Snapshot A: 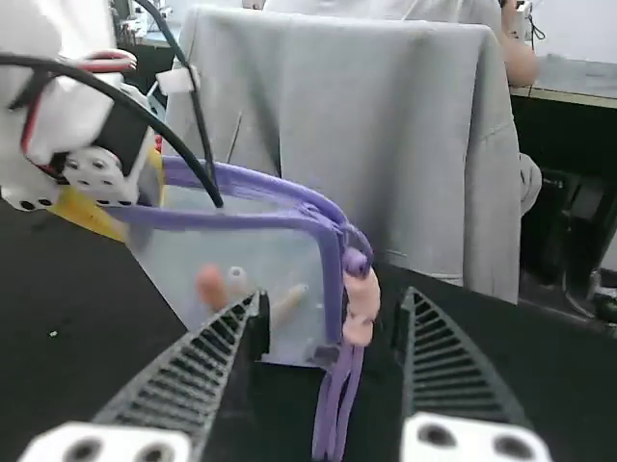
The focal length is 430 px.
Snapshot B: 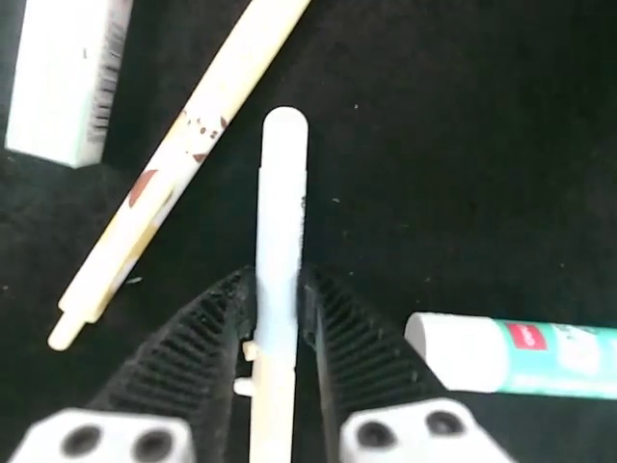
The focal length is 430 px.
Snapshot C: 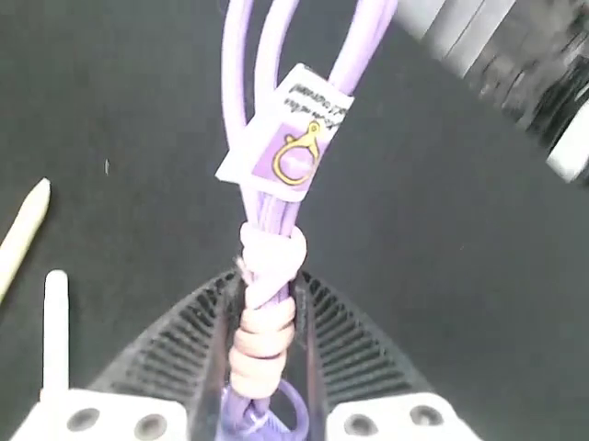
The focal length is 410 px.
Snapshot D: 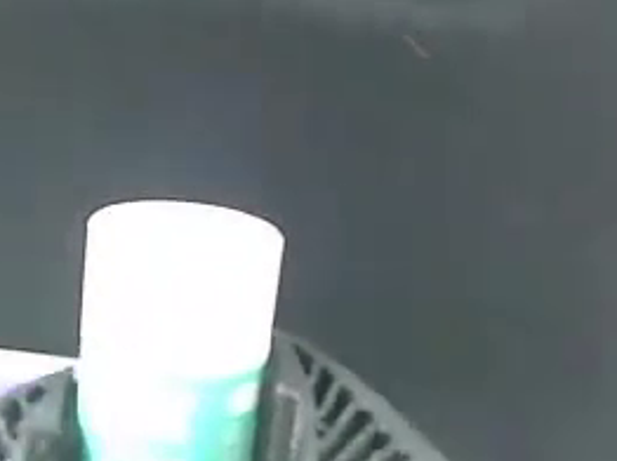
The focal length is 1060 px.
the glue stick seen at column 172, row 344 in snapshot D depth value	5 in
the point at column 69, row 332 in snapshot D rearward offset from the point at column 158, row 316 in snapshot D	8 in
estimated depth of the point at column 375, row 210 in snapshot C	11 in
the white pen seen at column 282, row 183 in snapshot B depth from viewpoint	5 in
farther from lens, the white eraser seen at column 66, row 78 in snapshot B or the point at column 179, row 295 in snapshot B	the point at column 179, row 295 in snapshot B
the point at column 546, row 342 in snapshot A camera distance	15 in
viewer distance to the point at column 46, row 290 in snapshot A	16 in
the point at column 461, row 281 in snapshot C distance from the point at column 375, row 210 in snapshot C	3 in
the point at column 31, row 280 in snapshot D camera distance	14 in
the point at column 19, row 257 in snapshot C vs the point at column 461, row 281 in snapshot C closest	the point at column 19, row 257 in snapshot C
